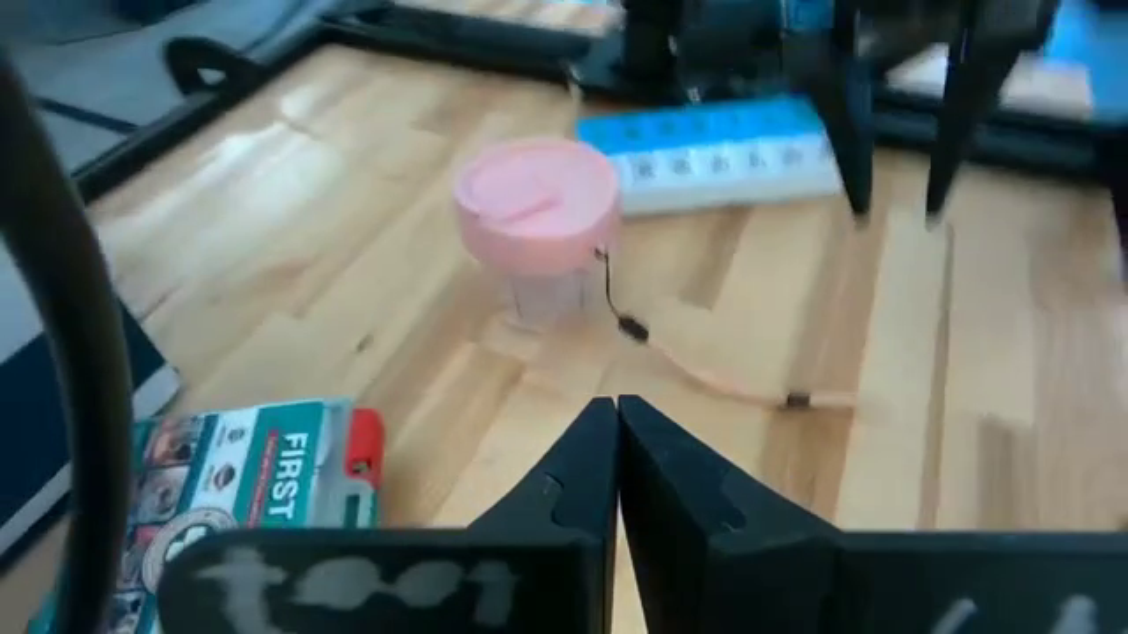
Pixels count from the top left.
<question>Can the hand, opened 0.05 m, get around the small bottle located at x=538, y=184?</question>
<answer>no</answer>
